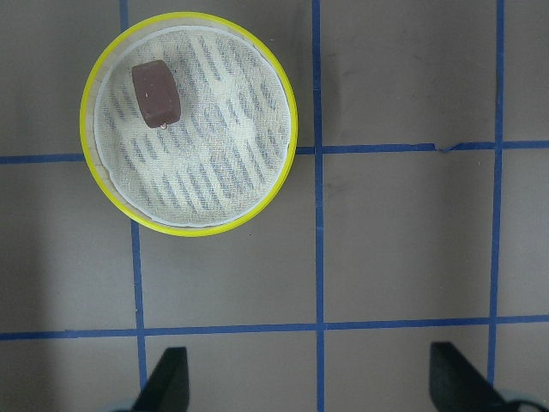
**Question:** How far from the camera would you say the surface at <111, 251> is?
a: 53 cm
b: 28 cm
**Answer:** a

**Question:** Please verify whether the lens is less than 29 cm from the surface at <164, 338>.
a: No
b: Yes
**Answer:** a

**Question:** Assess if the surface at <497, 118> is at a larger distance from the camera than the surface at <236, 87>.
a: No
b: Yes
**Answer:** b

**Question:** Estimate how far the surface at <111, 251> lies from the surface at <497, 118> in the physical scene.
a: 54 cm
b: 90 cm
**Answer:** a

